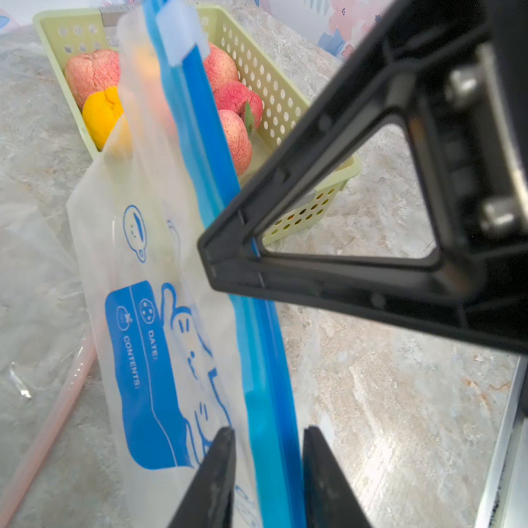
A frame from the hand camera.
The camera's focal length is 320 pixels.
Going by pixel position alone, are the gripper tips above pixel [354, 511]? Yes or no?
Yes.
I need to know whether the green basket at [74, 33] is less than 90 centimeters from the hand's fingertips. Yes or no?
Yes.
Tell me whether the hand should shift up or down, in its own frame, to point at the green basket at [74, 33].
Up.
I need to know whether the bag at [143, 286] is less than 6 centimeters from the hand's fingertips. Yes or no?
No.
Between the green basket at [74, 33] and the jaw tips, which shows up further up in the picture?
The green basket at [74, 33].
